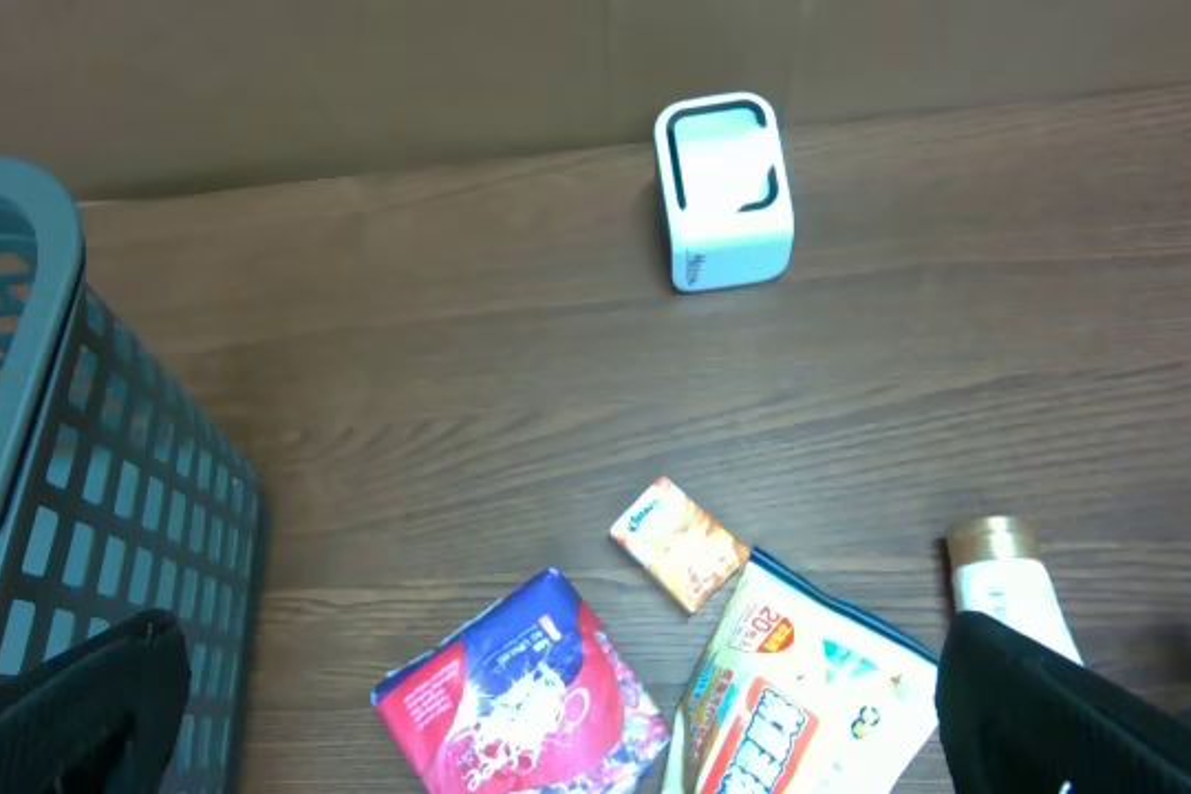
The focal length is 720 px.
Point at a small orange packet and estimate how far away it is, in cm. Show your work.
Pixel: (680, 541)
Endpoints: (637, 501), (720, 583)
Size in pixels = √((720 − 637)² + (583 − 501)²) = 117 px
True size ≈ 7.3 cm
Depth = focal length × true size ÷ size in pixels = 720 × 7.3 ÷ 117 = 44.9 cm
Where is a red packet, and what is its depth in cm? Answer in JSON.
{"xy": [526, 706], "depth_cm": 39.9}
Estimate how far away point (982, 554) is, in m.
0.43
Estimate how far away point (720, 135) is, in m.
0.52
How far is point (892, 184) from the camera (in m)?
0.58
